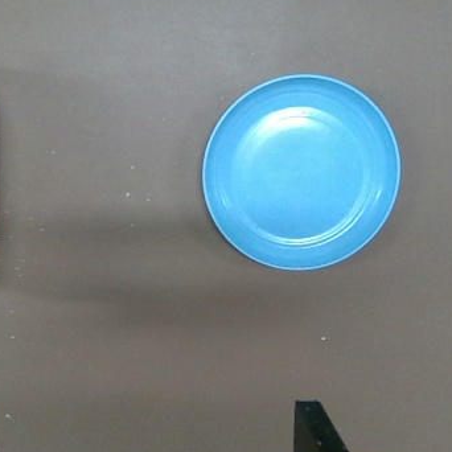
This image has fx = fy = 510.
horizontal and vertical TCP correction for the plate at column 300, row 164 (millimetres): right: 138 and up: 84
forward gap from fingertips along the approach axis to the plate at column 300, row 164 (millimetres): 377
